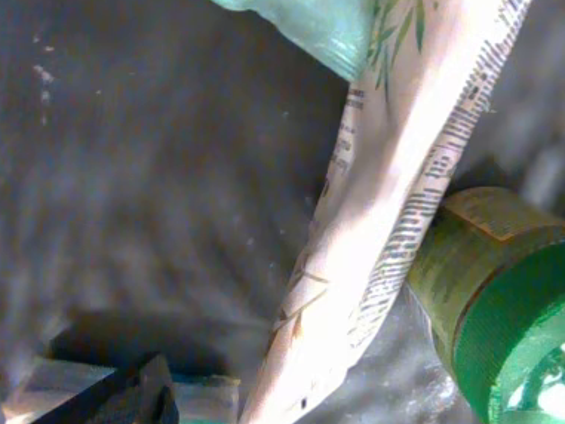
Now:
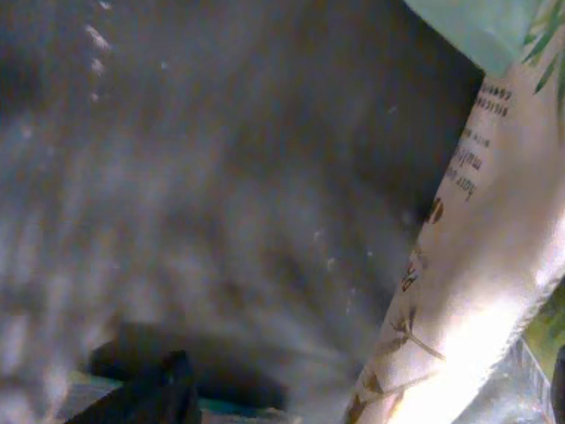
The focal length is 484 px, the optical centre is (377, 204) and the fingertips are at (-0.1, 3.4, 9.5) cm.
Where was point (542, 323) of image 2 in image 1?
[418, 269]
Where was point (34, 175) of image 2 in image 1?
out of view
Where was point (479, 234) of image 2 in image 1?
[345, 192]
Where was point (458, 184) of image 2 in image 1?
[338, 164]
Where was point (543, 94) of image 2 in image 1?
[379, 88]
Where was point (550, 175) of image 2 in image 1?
[383, 142]
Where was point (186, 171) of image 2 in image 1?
[124, 175]
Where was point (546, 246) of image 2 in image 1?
[382, 189]
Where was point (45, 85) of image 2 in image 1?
[3, 113]
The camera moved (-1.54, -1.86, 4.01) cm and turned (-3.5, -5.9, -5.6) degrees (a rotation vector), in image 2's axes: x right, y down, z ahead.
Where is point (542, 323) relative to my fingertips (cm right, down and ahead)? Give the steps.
Match in image 1: (418, 269)
Lens distortion: small
With the camera's turn undone = (418, 269) rotated by (3.5, 5.9, 5.6) degrees = (463, 246)
Shift in x = 463 - 542 = -79 px
Pixels from centre = 463 - 377 = 86 px
Depth = (focal length * move right - pixels from centre * move ahead) / shift = (484 * (-1.54) - 86 * 4.01) / (-79) = (-745.36 - 344.86) / (-79) = -1090.22 / (-79) = 13.8 cm
Right of the camera = (x - centre x) * depth / focal length = (542 - 377) * 13.8 / 484 = 4.7 cm
Down from the camera = (y - centre y) * depth / focal length = (323 - 204) * 13.8 / 484 = 3.4 cm
From the fingertips = (right, down, depth) - fingertips = (4.7, 3.4, 13.8) - (-0.1, 3.4, 9.5) = (4.8, 0.0, 4.3) cm
Between the fingers? no
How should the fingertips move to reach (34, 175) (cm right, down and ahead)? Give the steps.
Match in image 1: out of view, so can't triangulate
Depth ≈ 12.8 cm
Right of the camera = (x - centre x) * depth / focal length = (34 - 377) * 12.8 / 484 = -9.1 cm
Down from the camera = (y - centre y) * depth / focal length = (175 - 204) * 12.8 / 484 = -0.8 cm
From the fingertips = (right, down, depth) - fingertips = (-9.1, -0.8, 12.8) - (-0.1, 3.4, 9.5) = (-9.0, -4.2, 3.3) cm
Between the fingers? no
